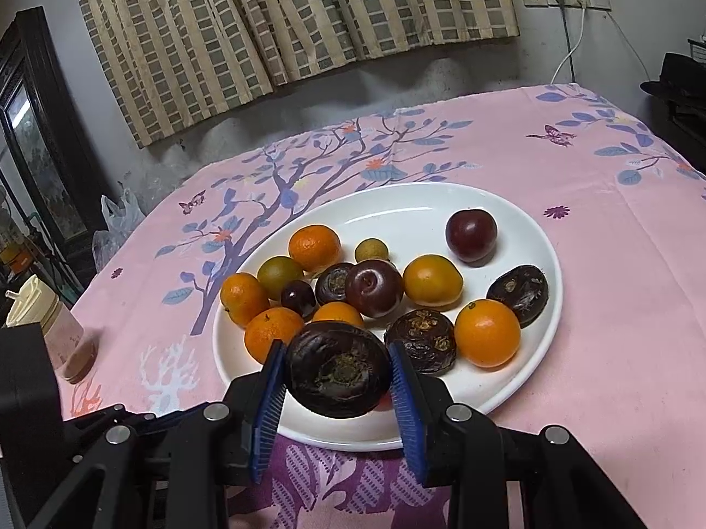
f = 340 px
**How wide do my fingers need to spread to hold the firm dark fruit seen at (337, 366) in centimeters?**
3.4 centimetres

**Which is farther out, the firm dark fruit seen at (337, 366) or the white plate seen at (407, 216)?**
the white plate

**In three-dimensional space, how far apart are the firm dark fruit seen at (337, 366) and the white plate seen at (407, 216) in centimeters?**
23.8 centimetres

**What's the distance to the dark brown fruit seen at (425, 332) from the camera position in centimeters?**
18.6 centimetres

